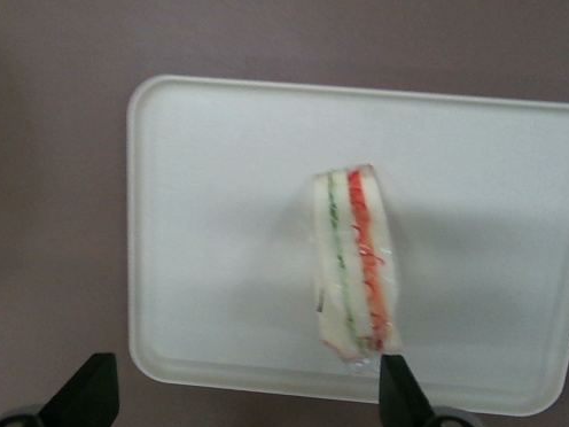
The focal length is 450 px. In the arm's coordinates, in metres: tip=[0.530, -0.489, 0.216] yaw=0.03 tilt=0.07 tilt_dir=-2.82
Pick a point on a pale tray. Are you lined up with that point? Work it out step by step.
Pale tray: at (213, 257)
Going straight down, the gripper lands at: (285, 232)
Gap right in the picture ≈ -0.063 m
Gap up in the picture ≈ -0.022 m
Picture right, in the arm's axes = (cos(yaw), sin(yaw)) = (cos(0.03), sin(0.03)) = (1.000, 0.030)
Picture up, in the arm's axes = (-sin(yaw), cos(yaw)) = (-0.030, 1.000)
Move = gap right × picture right + gap up × picture up = -0.063 × (1.000, 0.030) + (-0.022) × (-0.030, 1.000) = (-0.062, -0.024) m
New position = tip + move = (0.530, -0.489) + (-0.062, -0.024) = (0.468, -0.513) m
Distance to move = √((-0.062)² + (-0.024)²) = 0.066 m
Lined up (within 0.02 m)? 0.066 ≥ 0.02, so no
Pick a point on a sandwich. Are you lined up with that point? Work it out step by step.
Sandwich: at (357, 269)
Going straight down, the gripper lands at: (285, 232)
Gap right in the picture ≈ 0.054 m
Gap up in the picture ≈ -0.013 m
Picture right, in the arm's axes = (cos(yaw), sin(yaw)) = (cos(0.03), sin(0.03)) = (1.000, 0.030)
Picture up, in the arm's axes = (-sin(yaw), cos(yaw)) = (-0.030, 1.000)
Move = gap right × picture right + gap up × picture up = 0.054 × (1.000, 0.030) + (-0.013) × (-0.030, 1.000) = (0.054, -0.011) m
New position = tip + move = (0.530, -0.489) + (0.054, -0.011) = (0.584, -0.500) m
Distance to move = √(0.054² + (-0.011)²) = 0.055 m
Lined up (within 0.02 m)? 0.055 ≥ 0.02, so no
